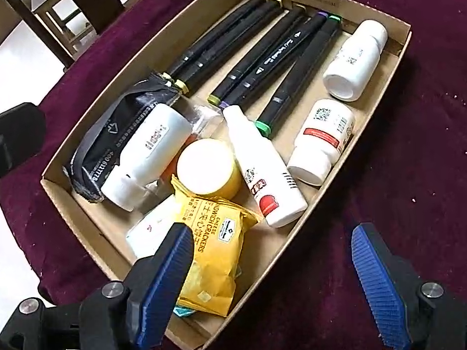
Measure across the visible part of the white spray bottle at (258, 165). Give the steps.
Real size ≈ 2.9 cm
Endpoints: (242, 174), (279, 154)
Apparent size = √((279 - 242)² + (174 - 154)²) = 42 px
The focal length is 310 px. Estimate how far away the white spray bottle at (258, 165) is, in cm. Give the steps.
Depth = focal length · real size / apparent size = 310 · 2.9 / 42 = 21.4 cm
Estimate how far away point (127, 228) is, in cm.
22.8
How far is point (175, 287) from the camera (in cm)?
9.1
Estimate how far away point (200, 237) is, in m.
0.179
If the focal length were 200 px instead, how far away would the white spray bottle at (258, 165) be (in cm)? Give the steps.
Depth = focal length · real size / apparent size = 200 · 2.9 / 42 = 13.8 cm
